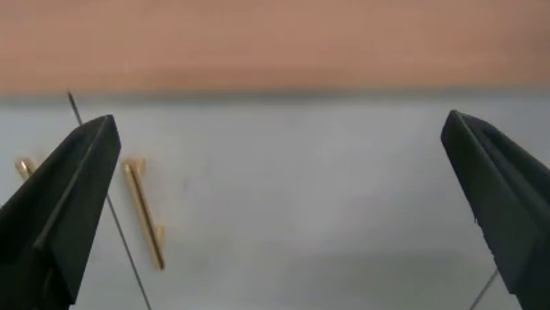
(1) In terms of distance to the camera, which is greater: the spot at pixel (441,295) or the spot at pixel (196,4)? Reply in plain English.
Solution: My answer is the spot at pixel (441,295).
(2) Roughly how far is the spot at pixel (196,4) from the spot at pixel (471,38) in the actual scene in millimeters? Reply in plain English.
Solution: They're about 200 millimeters apart.
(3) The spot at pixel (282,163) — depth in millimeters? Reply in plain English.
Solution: Around 344 millimeters.
